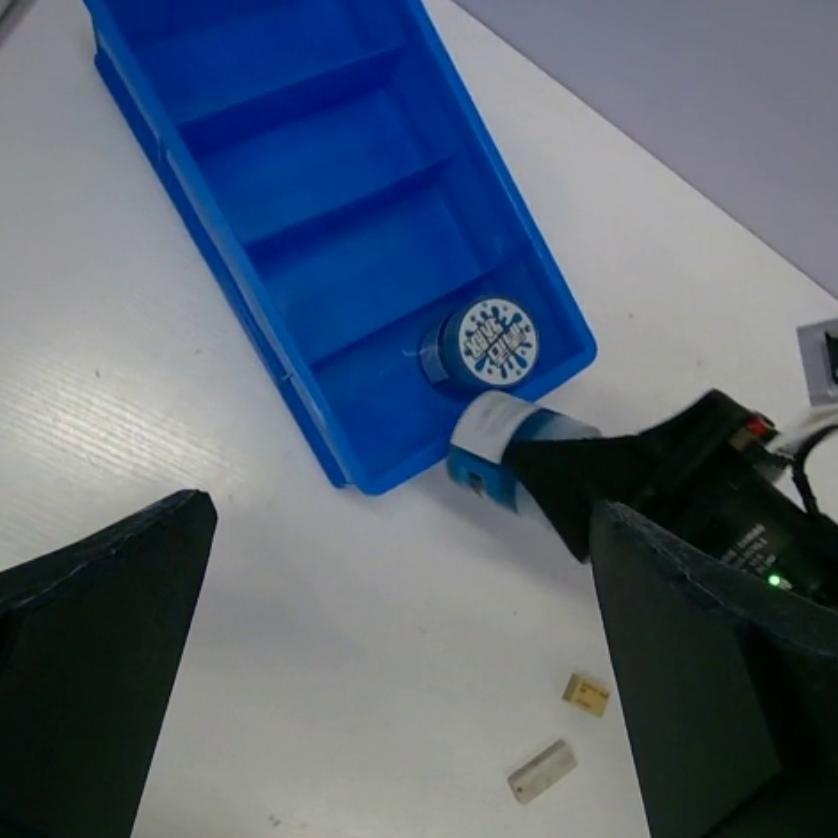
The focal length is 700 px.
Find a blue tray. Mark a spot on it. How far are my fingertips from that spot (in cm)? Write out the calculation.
Where the fingertips would meet: at (396, 511), depth ≈ 14.9 cm
Blue tray: at (312, 134), depth ≈ 50.7 cm
Forward = object depth − fingertip depth = 50.7 − 14.9 = 35.8 cm
Right of the fingertips ≈ -7.6 cm
Down from the fingertips ≈ -23.5 cm
Total distance = √(forward² + right² + down²) = √(35.8² + (-7.6)² + (-23.5)²) = 43.5 cm
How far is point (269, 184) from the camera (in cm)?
49.3
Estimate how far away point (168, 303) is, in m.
0.470
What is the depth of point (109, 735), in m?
0.105
